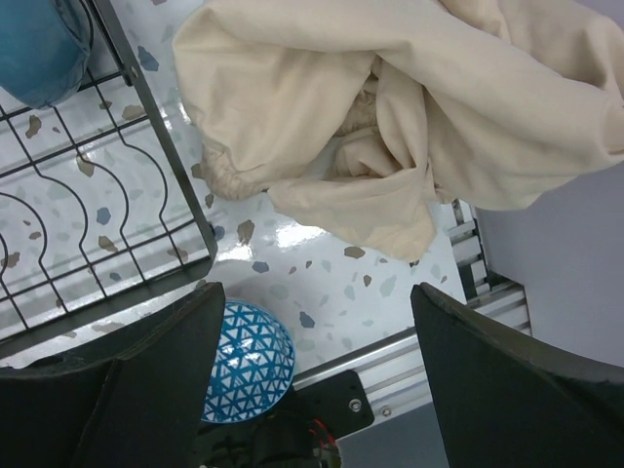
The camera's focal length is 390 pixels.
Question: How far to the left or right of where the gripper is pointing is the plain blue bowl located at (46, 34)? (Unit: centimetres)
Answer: Left by 15.6 cm

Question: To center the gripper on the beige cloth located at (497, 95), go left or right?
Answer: Right

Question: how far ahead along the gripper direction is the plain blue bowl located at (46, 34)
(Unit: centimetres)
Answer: 14.8 cm

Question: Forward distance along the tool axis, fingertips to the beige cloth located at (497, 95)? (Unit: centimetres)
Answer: 10.9 cm

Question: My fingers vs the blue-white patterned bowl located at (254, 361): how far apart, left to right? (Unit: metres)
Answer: Left by 0.062 m

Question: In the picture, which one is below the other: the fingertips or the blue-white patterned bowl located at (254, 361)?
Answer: The blue-white patterned bowl located at (254, 361)

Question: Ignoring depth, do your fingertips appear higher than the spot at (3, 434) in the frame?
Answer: Yes

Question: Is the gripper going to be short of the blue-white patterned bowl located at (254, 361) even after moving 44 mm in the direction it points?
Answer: Yes

